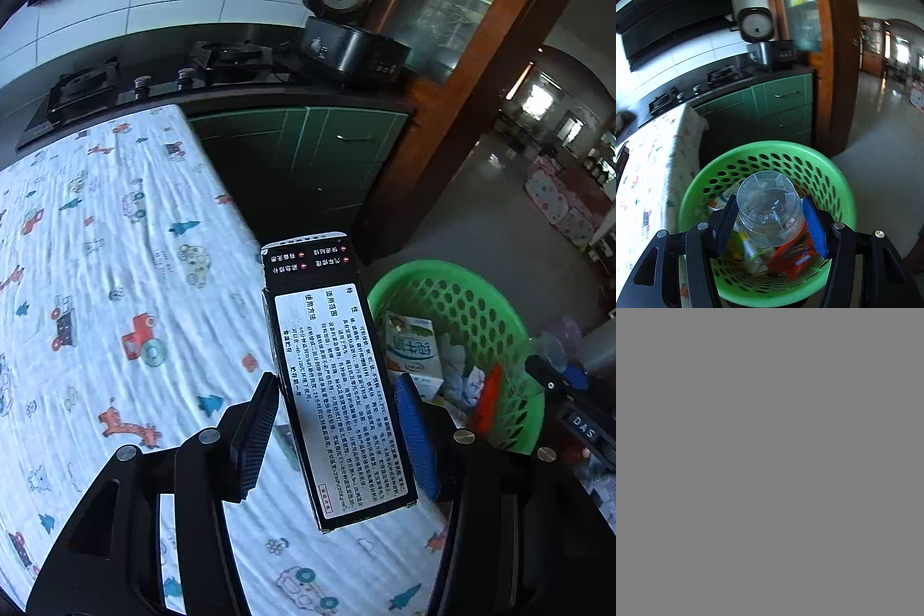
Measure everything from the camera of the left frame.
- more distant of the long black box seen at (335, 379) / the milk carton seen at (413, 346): the milk carton
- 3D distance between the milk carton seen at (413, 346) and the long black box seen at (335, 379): 9 inches
